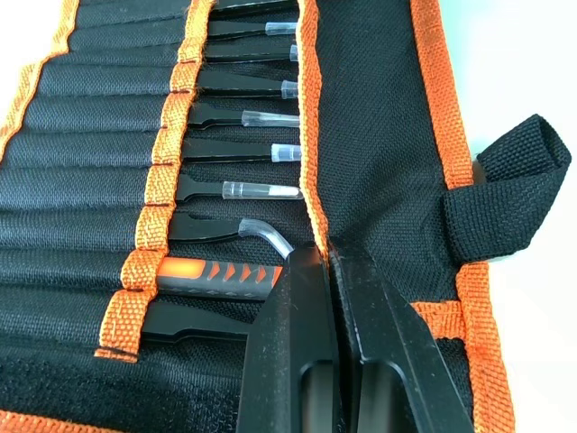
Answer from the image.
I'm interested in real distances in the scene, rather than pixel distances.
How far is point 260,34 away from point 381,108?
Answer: 6.0 cm
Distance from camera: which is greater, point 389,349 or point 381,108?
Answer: Point 381,108
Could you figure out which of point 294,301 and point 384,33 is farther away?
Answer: Point 384,33
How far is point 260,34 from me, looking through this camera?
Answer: 14.0 cm
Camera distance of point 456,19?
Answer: 13.7 cm
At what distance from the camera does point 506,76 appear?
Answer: 12.7 cm
